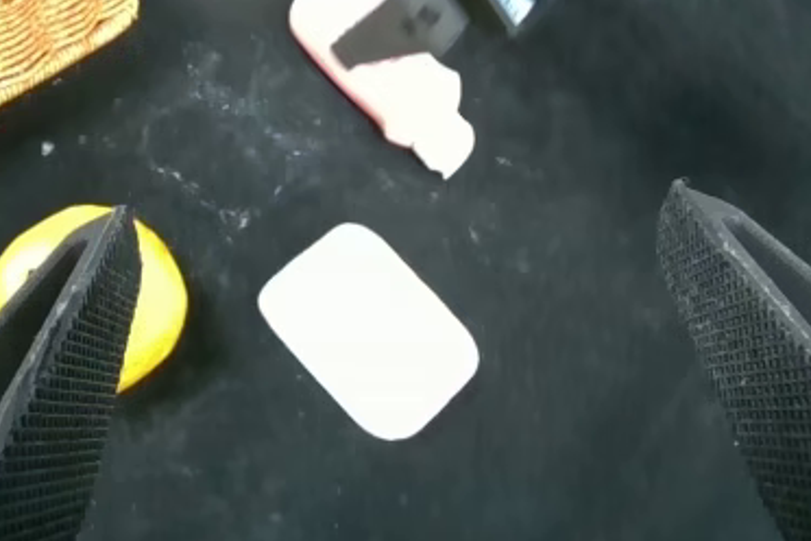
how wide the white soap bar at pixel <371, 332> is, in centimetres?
roughly 8.8 cm
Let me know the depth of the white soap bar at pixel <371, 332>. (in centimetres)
Estimated at 29.5 cm.
